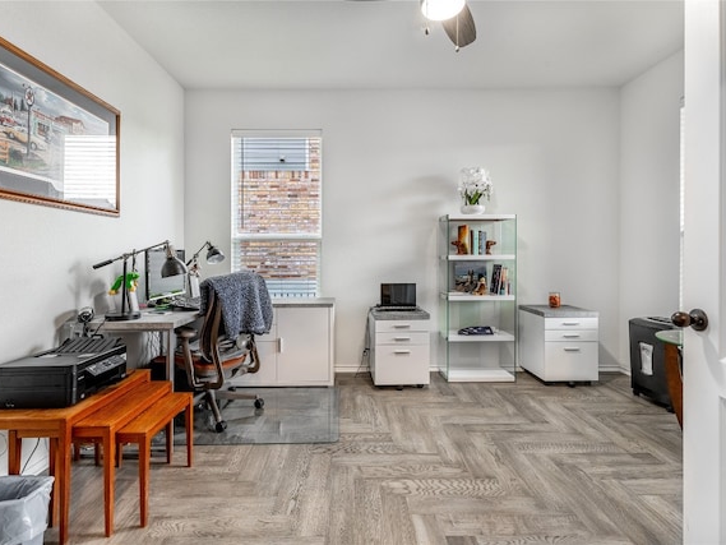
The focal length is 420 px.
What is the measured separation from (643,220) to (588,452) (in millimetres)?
2370

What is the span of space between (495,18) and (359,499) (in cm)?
311

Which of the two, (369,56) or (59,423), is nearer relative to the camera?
(59,423)

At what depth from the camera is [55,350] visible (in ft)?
6.42

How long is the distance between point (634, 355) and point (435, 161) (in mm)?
2393

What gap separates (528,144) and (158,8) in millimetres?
3320

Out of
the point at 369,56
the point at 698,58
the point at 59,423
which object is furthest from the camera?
the point at 369,56

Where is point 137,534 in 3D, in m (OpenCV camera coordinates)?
(-0.92, 1.07, 1.69)

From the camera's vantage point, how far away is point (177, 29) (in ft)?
9.82

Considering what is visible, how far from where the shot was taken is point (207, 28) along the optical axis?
2989mm

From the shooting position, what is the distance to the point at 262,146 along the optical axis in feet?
13.4

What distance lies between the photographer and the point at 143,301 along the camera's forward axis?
3.04m

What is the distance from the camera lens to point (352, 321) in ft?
13.5

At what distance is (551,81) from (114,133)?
3.74m

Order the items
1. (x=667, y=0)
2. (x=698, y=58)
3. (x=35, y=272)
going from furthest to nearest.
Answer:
(x=667, y=0) → (x=35, y=272) → (x=698, y=58)

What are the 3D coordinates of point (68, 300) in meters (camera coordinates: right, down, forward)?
(-1.70, 0.16, 2.38)

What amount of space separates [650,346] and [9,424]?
3964 millimetres

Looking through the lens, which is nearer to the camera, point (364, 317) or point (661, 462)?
point (661, 462)

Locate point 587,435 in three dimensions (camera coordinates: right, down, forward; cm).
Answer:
(142, 104, 271)

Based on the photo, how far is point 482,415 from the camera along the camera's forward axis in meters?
3.04

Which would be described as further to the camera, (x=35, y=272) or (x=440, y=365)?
(x=440, y=365)

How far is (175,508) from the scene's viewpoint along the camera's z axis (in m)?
1.87

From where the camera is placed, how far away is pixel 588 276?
13.8 feet
